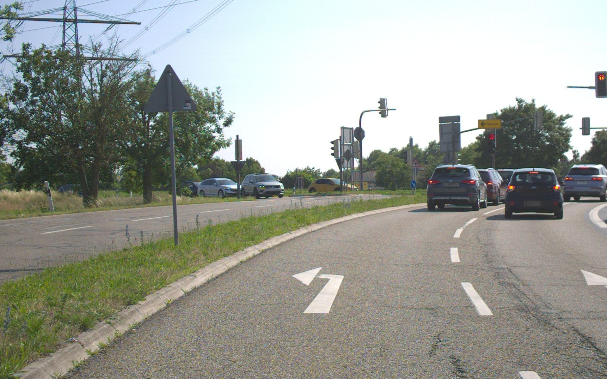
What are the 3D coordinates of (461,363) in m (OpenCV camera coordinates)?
(1.23, 1.36, 8.32)

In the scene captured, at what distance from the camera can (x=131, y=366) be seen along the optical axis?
8.12 metres

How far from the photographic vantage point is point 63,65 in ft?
130

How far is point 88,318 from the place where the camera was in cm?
926

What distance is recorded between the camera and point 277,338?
371 inches

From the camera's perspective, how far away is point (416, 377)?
7711 millimetres

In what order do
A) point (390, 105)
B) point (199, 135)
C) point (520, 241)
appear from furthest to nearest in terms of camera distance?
1. point (390, 105)
2. point (199, 135)
3. point (520, 241)

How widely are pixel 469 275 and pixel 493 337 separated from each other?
5.26 metres

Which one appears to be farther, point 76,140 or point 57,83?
point 76,140

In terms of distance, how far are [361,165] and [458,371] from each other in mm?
62610

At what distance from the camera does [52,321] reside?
27.7ft

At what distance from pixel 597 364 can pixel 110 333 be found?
13.0 ft

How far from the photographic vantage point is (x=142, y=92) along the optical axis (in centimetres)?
4099

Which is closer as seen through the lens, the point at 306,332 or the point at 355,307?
the point at 306,332

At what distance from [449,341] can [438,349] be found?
1.53 feet

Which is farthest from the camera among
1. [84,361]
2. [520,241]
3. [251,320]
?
[520,241]

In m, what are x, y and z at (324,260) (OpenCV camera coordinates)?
(0.36, 1.15, 16.84)

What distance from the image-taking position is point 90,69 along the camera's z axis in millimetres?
41543

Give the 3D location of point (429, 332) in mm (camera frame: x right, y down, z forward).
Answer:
(1155, 1314, 9747)

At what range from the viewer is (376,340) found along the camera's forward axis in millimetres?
9340

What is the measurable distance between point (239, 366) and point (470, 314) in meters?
3.55

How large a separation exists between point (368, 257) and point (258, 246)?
1.95 metres
